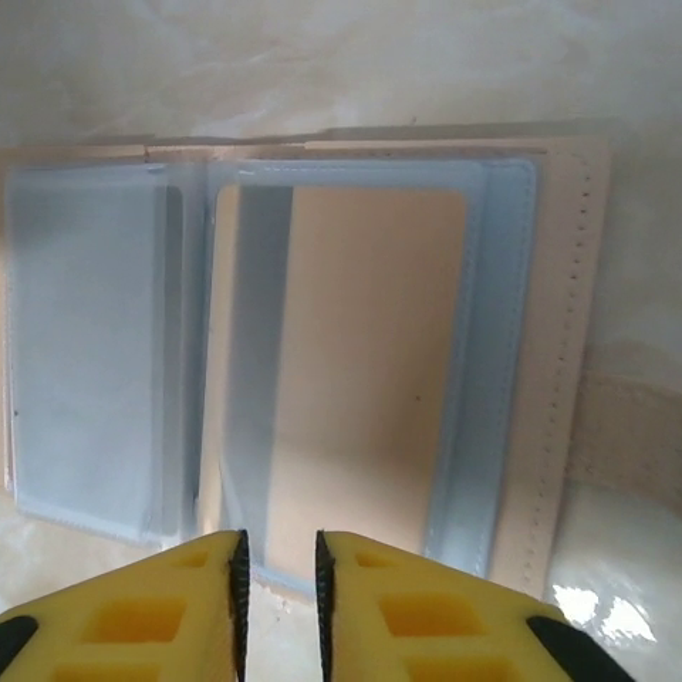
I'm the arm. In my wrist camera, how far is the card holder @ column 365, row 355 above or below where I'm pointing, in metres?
0.019 m up
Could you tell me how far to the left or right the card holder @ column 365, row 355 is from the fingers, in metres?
0.018 m to the right
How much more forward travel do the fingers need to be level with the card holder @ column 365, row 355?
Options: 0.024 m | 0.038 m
0.038 m
